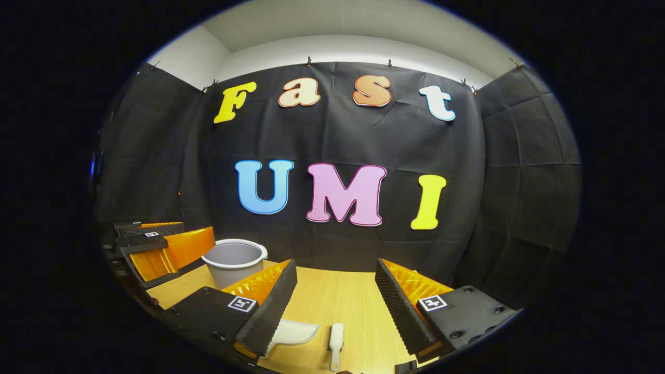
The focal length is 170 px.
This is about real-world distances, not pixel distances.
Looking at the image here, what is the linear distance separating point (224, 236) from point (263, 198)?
41.3cm

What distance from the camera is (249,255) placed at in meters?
0.535

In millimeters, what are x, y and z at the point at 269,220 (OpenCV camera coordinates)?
(-326, 169, 788)

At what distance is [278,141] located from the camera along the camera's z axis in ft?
2.463

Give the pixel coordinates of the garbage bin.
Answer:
(233, 259)

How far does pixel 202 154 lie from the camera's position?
0.757 m

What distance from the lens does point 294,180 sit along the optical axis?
0.767m

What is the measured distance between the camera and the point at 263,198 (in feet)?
2.548

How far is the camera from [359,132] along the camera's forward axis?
28.88 inches

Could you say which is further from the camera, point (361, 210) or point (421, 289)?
point (361, 210)

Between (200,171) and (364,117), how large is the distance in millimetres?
1001

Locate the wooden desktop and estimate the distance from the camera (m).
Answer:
(338,291), 0.603 m

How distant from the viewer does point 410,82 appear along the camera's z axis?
27.22 inches

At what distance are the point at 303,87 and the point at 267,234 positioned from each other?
0.908 m

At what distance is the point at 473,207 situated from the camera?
0.738 m

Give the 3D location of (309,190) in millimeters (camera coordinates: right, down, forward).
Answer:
(-110, -1, 769)

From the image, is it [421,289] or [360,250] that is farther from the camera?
[360,250]

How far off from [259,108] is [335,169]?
0.566 meters

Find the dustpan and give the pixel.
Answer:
[293, 333]

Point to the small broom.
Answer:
[336,339]
